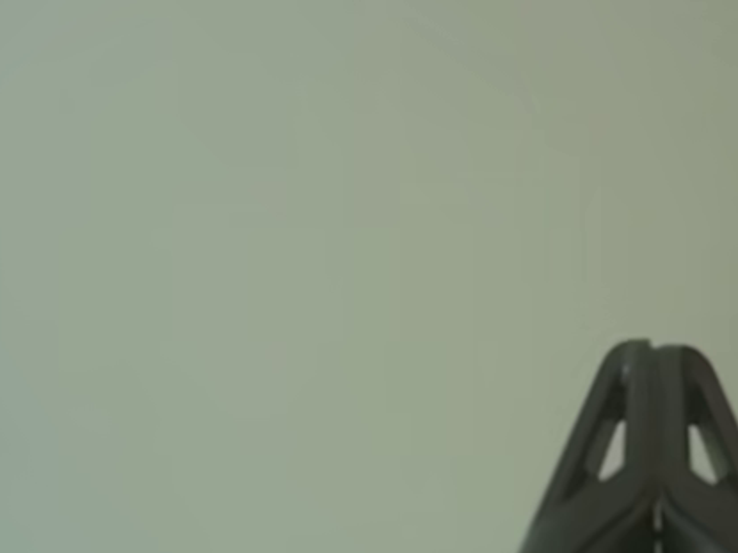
Query: whats closer to the camera point <146, 308> or point <692, 164>
Result: Looks like point <692, 164>.
Query: distance from camera to point <82, 280>? Round it.
Result: It's roughly 0.73 meters from the lens.
Query: depth of point <191, 95>
Round it.
Result: Maybe 0.66 meters.
